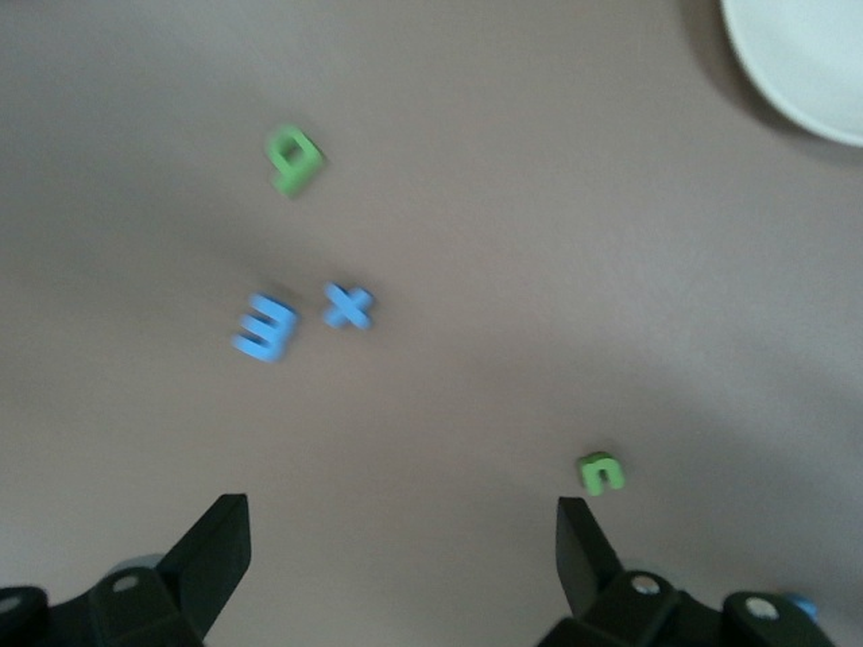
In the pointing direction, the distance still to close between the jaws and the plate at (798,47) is 11.9 centimeters.
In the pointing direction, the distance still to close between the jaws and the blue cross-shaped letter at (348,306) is 14.6 centimeters.
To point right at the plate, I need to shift 19.6 centimeters right and 19.6 centimeters up.
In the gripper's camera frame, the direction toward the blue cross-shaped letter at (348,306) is up.
